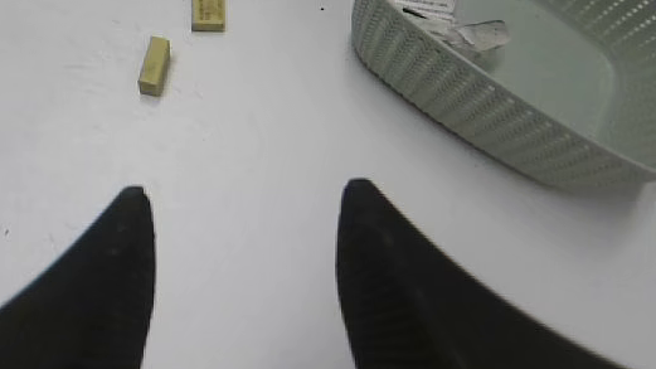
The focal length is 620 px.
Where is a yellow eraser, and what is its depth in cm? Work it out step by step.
Pixel: (156, 61)
Edges: (148, 93), (163, 38)
Span in pixels = sqrt((163 - 148)^2 + (93 - 38)^2) = 57 px
Physical span: about 3.6 cm
Depth = focal length * physical span / span in pixels = 620 * 3.6 / 57 = 39.2 cm
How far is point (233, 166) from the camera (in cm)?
37.7
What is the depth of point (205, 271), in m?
0.351
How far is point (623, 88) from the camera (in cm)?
42.0
